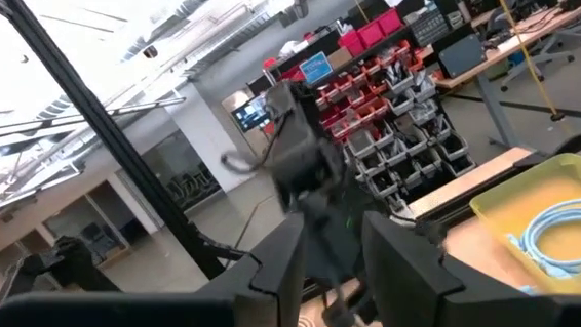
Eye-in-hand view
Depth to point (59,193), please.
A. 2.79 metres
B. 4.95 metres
B.
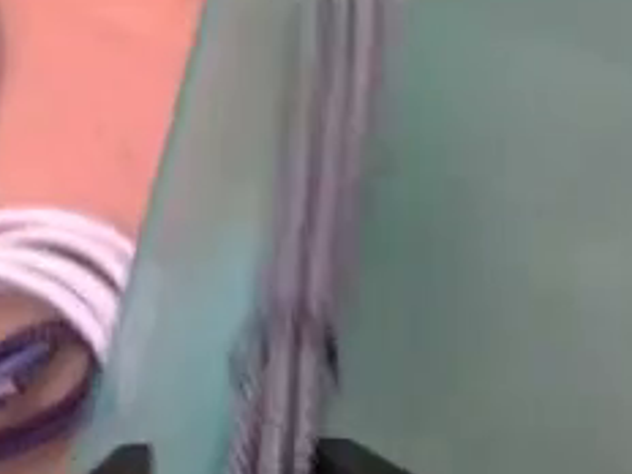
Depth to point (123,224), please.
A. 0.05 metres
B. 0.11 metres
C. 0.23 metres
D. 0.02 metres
C.
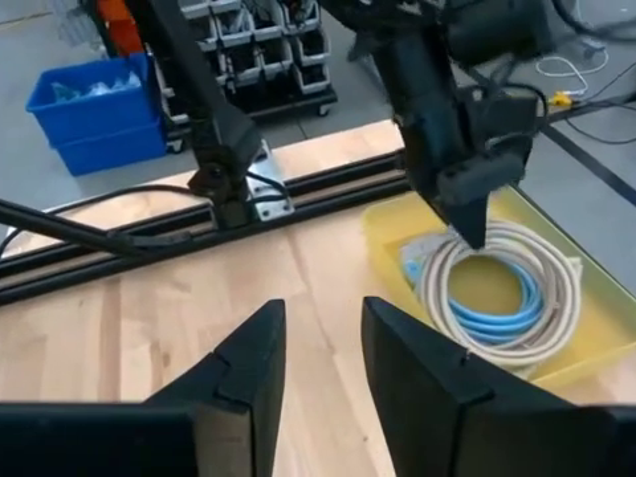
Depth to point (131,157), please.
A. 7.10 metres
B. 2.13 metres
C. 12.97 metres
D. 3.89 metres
B.
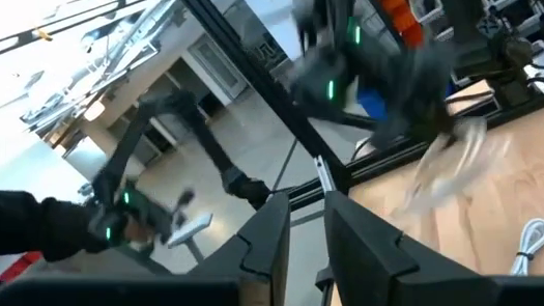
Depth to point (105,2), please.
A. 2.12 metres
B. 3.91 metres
B.
